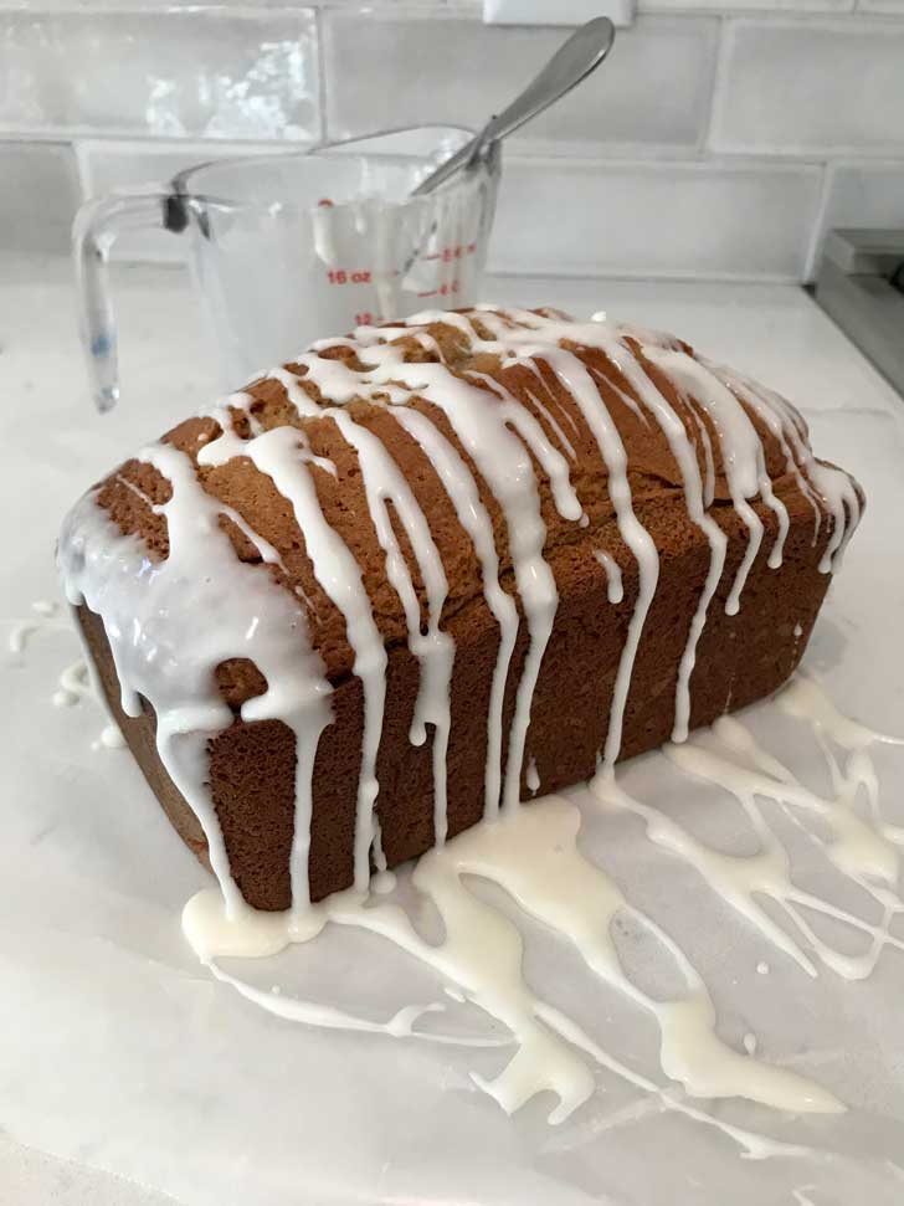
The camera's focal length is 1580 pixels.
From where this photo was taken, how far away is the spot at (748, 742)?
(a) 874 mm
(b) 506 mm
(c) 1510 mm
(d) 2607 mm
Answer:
b
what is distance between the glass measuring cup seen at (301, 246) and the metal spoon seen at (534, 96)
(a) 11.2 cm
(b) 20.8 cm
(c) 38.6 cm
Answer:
a
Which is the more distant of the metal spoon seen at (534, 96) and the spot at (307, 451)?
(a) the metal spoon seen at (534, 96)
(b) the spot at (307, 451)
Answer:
a
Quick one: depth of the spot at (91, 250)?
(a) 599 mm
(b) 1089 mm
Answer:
a
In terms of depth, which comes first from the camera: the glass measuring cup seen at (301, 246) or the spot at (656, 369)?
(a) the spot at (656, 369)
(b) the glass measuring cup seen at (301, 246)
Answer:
a
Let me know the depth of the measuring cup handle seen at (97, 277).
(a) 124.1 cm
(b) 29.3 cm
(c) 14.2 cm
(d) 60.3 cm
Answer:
d
